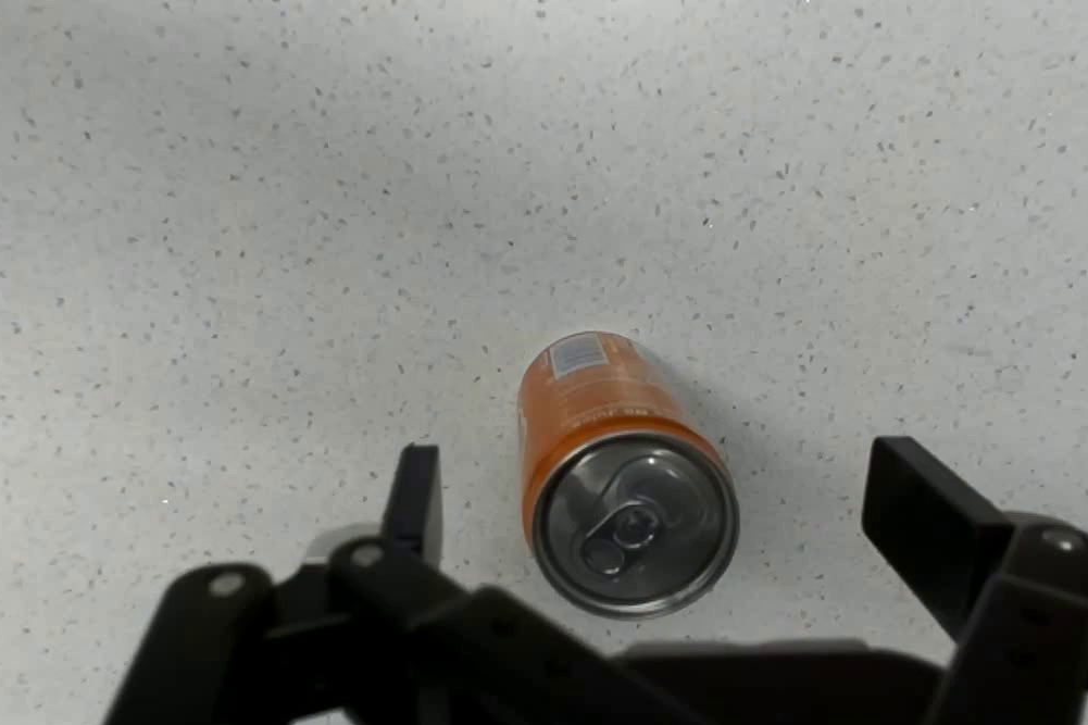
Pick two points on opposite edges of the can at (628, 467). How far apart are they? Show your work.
Physical size ≈ 5.2 cm
Opposite edges: (525, 535), (692, 426)
Size in pixels = √((692 - 525)² + (535 - 426)²) = 199 px
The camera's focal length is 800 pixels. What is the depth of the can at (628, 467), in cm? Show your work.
Depth = focal length × physical size / size in pixels = 800 × 5.2 / 199 = 20.9 cm
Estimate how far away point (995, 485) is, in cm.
31.5
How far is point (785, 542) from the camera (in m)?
0.322
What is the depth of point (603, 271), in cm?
29.0
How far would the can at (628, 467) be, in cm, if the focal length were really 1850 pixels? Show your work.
Depth = focal length × physical size / size in pixels = 1850 × 5.2 / 199 = 48.3 cm
